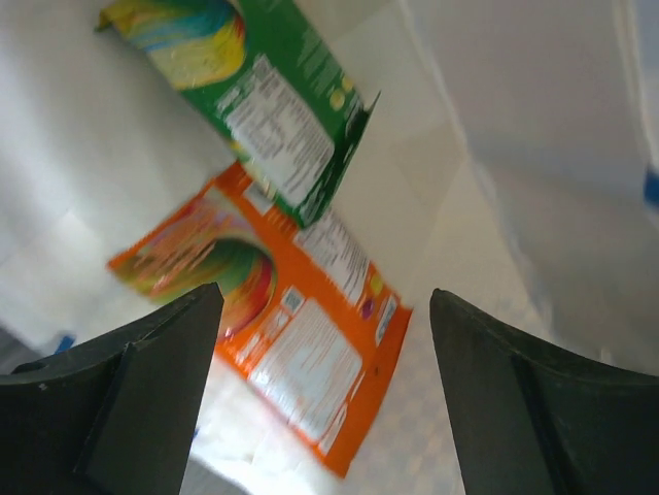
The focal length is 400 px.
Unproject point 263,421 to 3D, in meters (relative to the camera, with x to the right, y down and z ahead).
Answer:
(-0.039, 0.099, 0.233)

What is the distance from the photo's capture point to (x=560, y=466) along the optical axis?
6.9 centimetres

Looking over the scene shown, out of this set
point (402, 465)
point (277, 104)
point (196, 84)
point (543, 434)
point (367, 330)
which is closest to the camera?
point (543, 434)

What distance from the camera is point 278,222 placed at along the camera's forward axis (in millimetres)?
242

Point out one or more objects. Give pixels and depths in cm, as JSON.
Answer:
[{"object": "orange pouch", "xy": [309, 340], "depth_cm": 24.4}, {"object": "green pouch", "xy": [283, 119], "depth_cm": 23.6}]

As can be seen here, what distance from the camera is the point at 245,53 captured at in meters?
0.221

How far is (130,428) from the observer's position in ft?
0.274

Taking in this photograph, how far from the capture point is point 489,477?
0.314 ft

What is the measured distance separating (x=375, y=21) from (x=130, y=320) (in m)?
0.323

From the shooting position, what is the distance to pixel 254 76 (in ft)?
0.735

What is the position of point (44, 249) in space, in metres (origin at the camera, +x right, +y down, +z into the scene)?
(-0.122, 0.000, 0.171)

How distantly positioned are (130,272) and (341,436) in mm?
172

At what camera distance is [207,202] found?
22.3cm

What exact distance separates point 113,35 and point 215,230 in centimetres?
11.0

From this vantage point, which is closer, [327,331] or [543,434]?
[543,434]

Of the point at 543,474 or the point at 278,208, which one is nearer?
the point at 543,474

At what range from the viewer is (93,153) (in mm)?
188

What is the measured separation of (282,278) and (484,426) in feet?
0.508
